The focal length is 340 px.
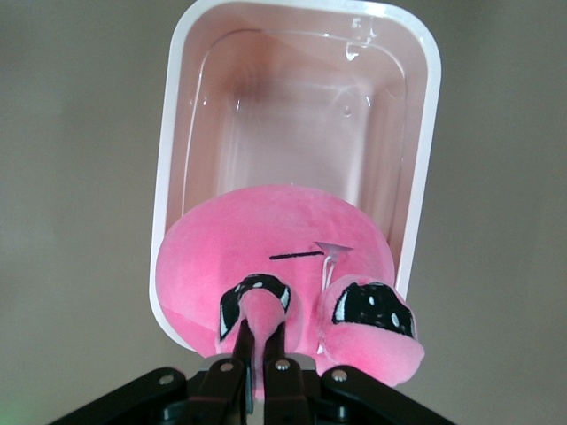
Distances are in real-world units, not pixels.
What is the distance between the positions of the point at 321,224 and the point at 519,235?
1.140 feet

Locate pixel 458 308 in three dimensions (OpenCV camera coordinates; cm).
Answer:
(22.5, 12.4, 44.4)

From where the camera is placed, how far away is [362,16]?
295mm

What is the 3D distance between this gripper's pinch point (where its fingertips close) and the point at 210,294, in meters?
0.043

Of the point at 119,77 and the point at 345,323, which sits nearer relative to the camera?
the point at 345,323

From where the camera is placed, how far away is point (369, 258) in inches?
8.12

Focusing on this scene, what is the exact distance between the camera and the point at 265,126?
41.7 centimetres

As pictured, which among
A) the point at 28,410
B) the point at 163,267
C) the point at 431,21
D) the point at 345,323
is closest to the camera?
the point at 345,323

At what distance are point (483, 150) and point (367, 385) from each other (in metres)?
0.405

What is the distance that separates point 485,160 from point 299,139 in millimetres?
230

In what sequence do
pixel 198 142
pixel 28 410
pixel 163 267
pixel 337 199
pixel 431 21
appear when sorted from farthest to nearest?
pixel 28 410
pixel 431 21
pixel 198 142
pixel 337 199
pixel 163 267

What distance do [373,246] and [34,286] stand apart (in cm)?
46.8

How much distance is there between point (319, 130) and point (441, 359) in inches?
13.48

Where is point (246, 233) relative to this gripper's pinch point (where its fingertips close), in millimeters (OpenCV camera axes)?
(-13, -48, 47)

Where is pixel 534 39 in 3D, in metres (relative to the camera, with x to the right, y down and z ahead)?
(0.295, -0.207, 0.404)

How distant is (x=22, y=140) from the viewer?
434 millimetres

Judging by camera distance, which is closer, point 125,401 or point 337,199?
point 125,401

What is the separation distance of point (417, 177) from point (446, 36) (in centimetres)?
23.5

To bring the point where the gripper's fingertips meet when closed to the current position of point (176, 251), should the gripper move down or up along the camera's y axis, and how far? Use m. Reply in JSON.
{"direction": "up", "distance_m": 0.036}

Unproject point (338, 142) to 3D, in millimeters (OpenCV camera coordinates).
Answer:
(64, -87, 417)

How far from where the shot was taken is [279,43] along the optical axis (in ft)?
1.192

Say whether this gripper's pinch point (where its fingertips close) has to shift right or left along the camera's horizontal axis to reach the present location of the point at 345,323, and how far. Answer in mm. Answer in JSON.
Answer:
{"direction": "right", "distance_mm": 38}

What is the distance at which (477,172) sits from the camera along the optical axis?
42.2 cm

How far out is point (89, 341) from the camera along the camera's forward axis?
1.525 feet

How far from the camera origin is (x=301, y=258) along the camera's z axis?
197 millimetres

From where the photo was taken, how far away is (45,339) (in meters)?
0.466

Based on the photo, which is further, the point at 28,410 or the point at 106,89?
the point at 28,410
